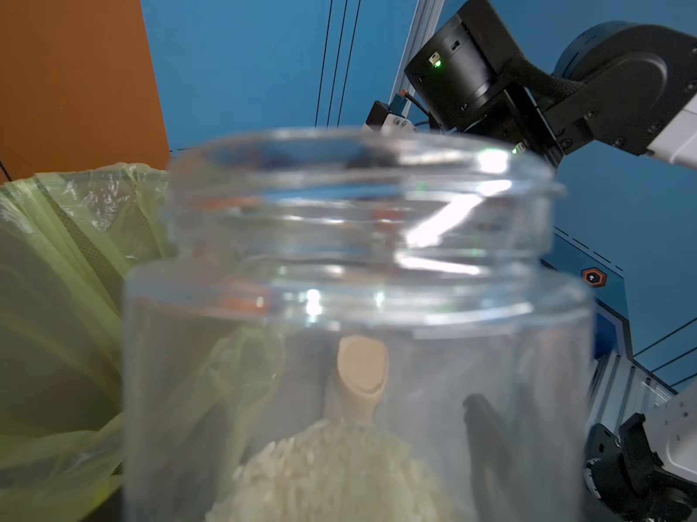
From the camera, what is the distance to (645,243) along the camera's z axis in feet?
1.79

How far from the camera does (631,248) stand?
22.11 inches

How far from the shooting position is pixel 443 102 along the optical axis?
22.4 centimetres

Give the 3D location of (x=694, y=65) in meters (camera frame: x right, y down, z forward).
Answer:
(0.194, -0.103, 0.161)

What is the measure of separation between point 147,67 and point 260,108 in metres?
0.20

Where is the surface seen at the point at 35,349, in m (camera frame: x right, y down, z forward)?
(-0.254, 0.067, 0.240)

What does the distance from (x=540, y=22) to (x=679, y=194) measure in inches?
14.95

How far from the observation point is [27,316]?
0.24 metres

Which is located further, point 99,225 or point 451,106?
point 99,225

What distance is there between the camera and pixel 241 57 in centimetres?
50.0

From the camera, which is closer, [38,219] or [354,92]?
[38,219]

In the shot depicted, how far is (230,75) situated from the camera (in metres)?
0.51

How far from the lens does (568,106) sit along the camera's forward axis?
0.19 metres

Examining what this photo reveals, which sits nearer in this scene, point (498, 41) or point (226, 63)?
point (498, 41)

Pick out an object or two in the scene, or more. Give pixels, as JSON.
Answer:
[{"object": "rice", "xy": [326, 473]}, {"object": "open jar", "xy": [349, 316]}]

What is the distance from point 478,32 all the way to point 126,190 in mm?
312

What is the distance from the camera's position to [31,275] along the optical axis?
24.0 centimetres

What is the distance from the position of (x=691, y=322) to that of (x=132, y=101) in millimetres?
1014
